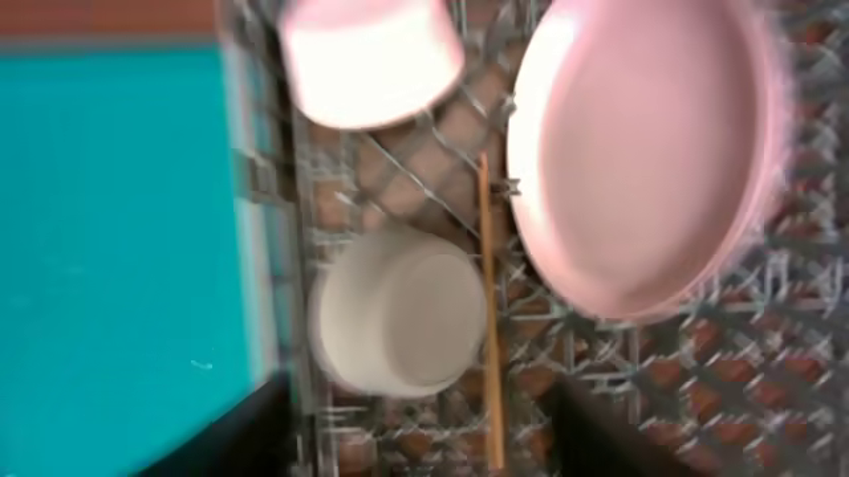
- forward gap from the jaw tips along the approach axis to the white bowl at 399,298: 0.14 meters
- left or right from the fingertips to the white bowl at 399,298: left
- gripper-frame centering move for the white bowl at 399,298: 0.01 meters left and 0.07 meters down
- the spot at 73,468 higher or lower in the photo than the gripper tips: lower
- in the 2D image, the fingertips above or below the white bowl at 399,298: below
